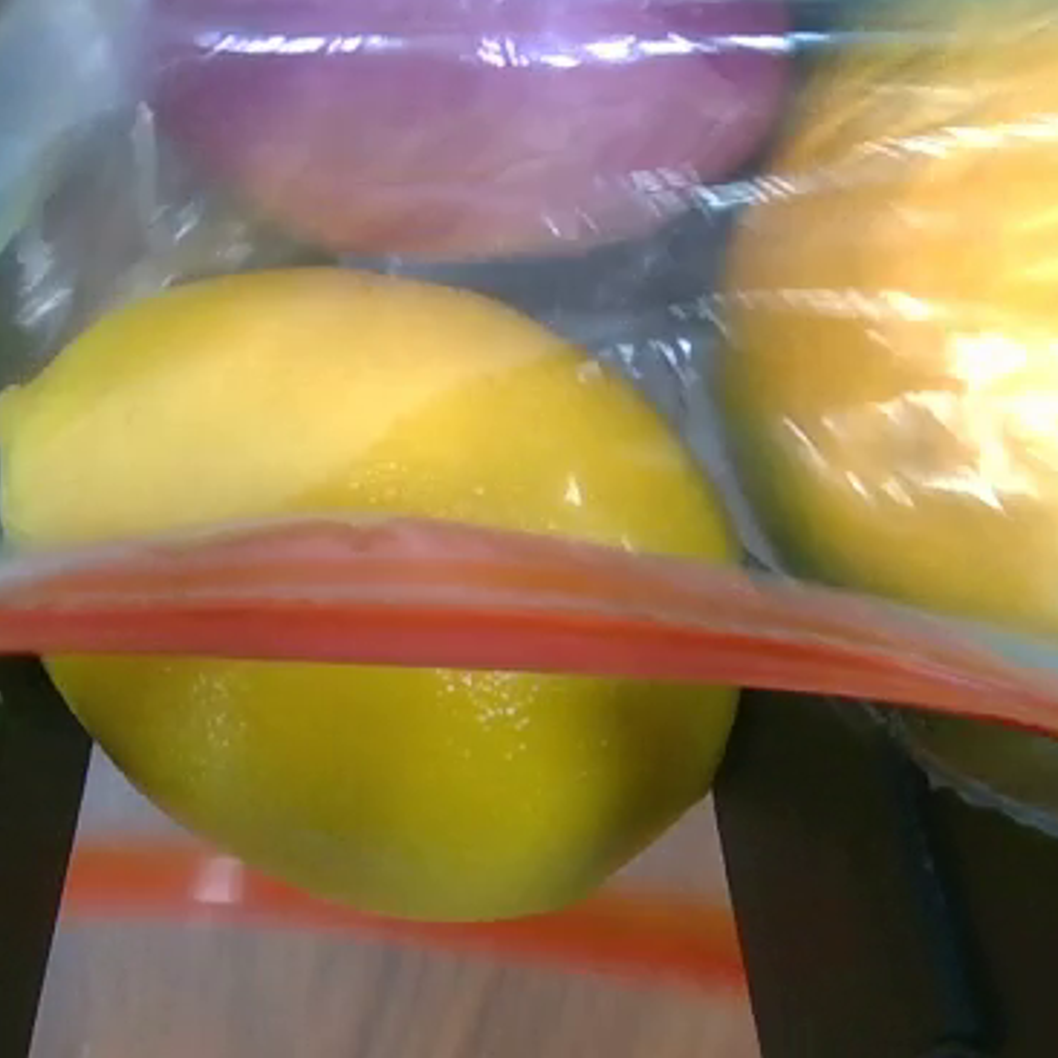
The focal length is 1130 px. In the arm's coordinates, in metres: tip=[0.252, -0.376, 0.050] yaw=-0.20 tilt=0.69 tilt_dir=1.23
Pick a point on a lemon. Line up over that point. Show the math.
Lemon: pixel (270, 394)
Going straight down, the gripper lands at: (404, 562)
Offset right in the image ≈ -0.015 m
Offset up in the image ≈ 0.031 m
Image right, in the arm's axes = (cos(yaw), sin(yaw)) = (cos(-0.20), sin(-0.20)) = (0.980, -0.199)
Image up, in the arm's axes = (-sin(yaw), cos(yaw)) = (0.199, 0.980)
Move = offset right * image right + offset up * image up = -0.015 * (0.980, -0.199) + 0.031 * (0.199, 0.980) = (-0.009, 0.033) m
Target = tip + move = (0.252, -0.376) + (-0.009, 0.033) = (0.243, -0.343) m
Distance to move = sqrt((-0.009)^2 + 0.033^2) = 0.034 m
Already lined up (within 0.02 m)? 0.034 >= 0.02, so no
